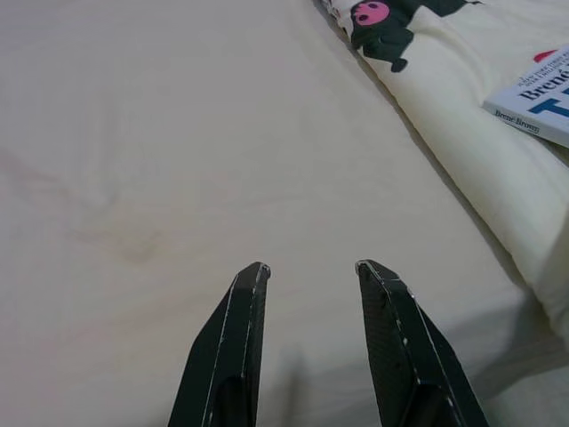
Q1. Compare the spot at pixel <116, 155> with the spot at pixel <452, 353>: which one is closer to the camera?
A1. the spot at pixel <452, 353>

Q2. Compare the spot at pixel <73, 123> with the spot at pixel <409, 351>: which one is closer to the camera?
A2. the spot at pixel <409, 351>

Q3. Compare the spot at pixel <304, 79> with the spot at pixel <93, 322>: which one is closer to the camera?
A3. the spot at pixel <93, 322>

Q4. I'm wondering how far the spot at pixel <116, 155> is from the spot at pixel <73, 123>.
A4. approximately 75 millimeters

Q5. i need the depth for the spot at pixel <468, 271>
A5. approximately 252 millimeters

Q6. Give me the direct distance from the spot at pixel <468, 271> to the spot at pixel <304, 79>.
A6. approximately 267 millimeters

